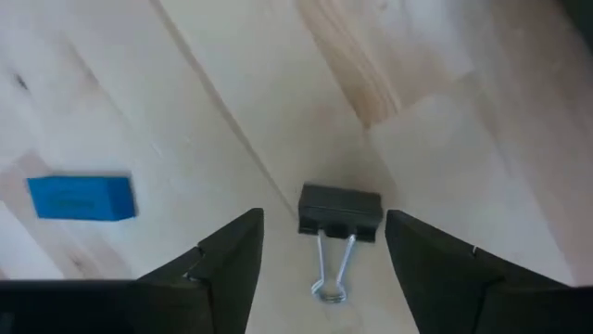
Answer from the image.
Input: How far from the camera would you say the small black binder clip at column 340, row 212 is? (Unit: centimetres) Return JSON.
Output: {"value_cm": 11.7}
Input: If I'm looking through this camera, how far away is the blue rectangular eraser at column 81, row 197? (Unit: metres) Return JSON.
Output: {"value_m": 0.141}
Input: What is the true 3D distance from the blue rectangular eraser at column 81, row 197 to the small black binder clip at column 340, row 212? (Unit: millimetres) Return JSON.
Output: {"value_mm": 122}
